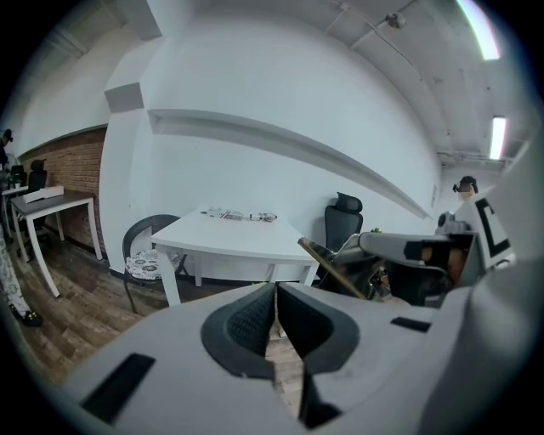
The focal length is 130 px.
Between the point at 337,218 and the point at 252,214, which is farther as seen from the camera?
the point at 337,218

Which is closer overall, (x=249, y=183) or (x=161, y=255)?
(x=161, y=255)

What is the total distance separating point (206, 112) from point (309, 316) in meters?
1.116

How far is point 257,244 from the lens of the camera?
23.18 inches

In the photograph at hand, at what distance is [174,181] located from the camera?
861 mm

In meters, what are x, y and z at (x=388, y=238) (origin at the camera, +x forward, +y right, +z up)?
(0.116, 0.131, -0.023)

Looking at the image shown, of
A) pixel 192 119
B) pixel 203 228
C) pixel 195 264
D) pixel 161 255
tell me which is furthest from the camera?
pixel 195 264

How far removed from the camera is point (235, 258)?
1.641 feet

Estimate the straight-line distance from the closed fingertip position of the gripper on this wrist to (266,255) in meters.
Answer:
0.422

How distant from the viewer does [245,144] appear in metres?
0.926

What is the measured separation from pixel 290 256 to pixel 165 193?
1074 millimetres

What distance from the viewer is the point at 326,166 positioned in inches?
44.51

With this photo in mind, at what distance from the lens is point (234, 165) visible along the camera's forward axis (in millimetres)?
948

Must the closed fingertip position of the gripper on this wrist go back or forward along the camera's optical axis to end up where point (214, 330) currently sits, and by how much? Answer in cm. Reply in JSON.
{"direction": "back", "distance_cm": 6.5}

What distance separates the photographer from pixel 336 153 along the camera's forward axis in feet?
3.358

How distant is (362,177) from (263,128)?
1197mm

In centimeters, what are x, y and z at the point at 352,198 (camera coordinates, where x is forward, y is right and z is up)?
(114.7, 78.6, 19.3)

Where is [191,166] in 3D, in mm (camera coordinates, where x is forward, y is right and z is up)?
(869, -637, 406)

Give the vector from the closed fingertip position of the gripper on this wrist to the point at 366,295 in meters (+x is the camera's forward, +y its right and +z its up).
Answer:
(0.030, 0.123, -0.055)

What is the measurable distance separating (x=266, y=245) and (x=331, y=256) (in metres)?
0.440

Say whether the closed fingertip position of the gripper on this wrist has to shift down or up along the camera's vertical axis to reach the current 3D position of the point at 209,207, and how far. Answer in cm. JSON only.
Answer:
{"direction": "up", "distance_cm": 13.6}

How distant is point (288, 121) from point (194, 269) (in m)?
1.508

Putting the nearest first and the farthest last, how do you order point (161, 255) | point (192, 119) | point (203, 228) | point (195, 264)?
point (161, 255) → point (203, 228) → point (192, 119) → point (195, 264)

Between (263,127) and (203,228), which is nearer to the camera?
(203,228)

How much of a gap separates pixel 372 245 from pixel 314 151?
116.6 centimetres

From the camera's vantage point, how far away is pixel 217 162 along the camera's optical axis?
35.88 inches

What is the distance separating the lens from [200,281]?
1080mm
